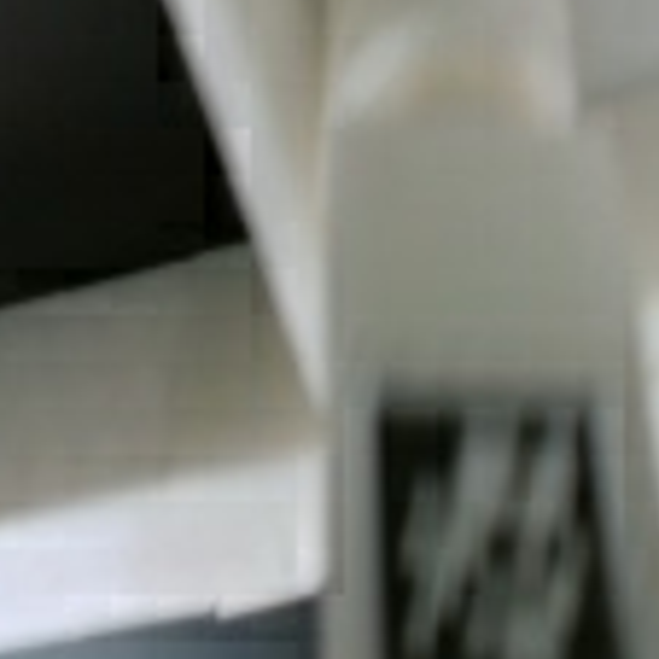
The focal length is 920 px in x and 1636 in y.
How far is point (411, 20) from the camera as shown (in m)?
0.109

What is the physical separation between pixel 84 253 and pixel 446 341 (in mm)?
107

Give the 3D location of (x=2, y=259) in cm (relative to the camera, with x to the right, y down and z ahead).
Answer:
(-6.0, -0.7, 17.2)

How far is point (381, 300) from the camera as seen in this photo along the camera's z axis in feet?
0.262

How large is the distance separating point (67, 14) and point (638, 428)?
4.07 inches

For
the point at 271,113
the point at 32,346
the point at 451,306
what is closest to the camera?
the point at 451,306

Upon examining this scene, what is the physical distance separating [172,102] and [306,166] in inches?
1.61

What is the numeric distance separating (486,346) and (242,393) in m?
0.080

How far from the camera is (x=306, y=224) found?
121 millimetres

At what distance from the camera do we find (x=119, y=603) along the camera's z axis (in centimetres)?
16.2

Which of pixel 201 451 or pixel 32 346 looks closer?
pixel 201 451

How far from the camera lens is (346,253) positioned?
8.2 centimetres

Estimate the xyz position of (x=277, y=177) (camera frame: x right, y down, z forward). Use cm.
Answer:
(-0.7, -1.1, 11.8)

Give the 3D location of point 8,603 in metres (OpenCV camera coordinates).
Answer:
(-0.057, 0.027, 0.165)

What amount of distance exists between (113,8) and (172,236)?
2.8 centimetres

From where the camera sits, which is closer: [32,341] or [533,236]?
[533,236]

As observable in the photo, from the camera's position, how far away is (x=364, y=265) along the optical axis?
0.267ft

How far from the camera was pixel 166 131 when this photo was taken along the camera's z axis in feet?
0.509

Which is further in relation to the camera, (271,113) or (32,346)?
(32,346)

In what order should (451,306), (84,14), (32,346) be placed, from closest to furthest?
1. (451,306)
2. (84,14)
3. (32,346)

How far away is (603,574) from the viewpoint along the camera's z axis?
69 millimetres

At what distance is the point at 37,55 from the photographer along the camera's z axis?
0.494 feet

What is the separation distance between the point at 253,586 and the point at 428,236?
83mm
